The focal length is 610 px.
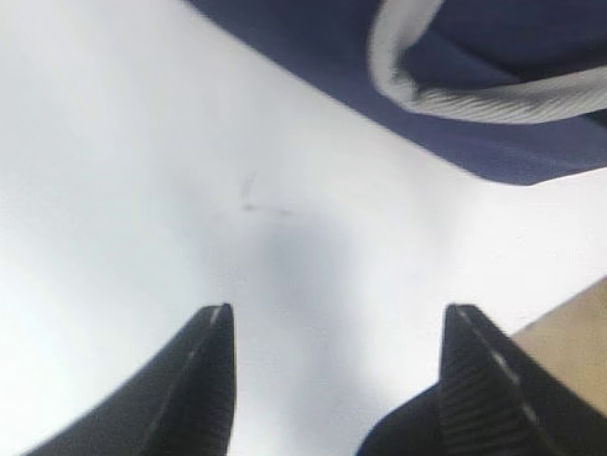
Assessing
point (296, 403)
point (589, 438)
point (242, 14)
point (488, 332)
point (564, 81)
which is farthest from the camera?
point (296, 403)

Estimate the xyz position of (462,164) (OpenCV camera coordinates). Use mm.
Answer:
(96, -38, 363)

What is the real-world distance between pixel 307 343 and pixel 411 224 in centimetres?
9.5

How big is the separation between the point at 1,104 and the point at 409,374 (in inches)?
10.62

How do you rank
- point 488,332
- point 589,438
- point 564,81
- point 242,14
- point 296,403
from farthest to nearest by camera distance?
point 296,403
point 242,14
point 564,81
point 488,332
point 589,438

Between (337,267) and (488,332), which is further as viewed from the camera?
(337,267)

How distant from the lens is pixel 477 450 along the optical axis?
99 millimetres

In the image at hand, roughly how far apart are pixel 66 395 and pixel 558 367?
124.9 centimetres

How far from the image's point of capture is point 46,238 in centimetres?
30.8

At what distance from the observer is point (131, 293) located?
0.323 metres

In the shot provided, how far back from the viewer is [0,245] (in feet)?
0.989

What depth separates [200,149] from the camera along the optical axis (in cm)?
32.7

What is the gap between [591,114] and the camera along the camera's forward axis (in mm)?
251

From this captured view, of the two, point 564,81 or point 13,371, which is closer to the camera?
point 564,81

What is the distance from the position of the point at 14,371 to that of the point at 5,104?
0.421 feet

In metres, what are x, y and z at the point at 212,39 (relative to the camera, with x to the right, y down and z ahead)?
(-0.049, -0.101, 0.324)

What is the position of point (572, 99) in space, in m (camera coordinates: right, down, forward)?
(0.105, -0.050, 0.233)

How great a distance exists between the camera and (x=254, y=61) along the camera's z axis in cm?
33.2

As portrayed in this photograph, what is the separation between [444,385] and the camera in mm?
118

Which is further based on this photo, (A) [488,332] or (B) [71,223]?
(B) [71,223]

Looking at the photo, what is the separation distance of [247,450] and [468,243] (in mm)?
181

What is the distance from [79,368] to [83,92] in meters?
0.138

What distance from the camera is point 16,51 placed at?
29.5 cm
